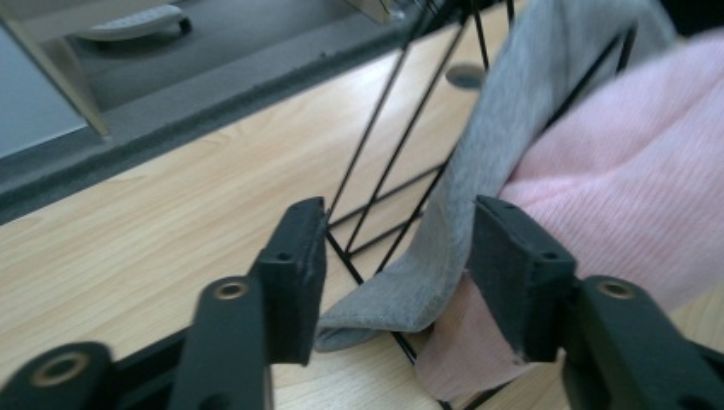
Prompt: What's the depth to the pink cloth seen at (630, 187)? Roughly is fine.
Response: Approximately 10cm

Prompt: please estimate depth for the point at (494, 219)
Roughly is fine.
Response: Approximately 9cm

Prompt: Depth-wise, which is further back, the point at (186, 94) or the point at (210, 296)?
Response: The point at (186, 94)

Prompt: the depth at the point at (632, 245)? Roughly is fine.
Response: Approximately 10cm

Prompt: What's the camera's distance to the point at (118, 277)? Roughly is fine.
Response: Approximately 27cm

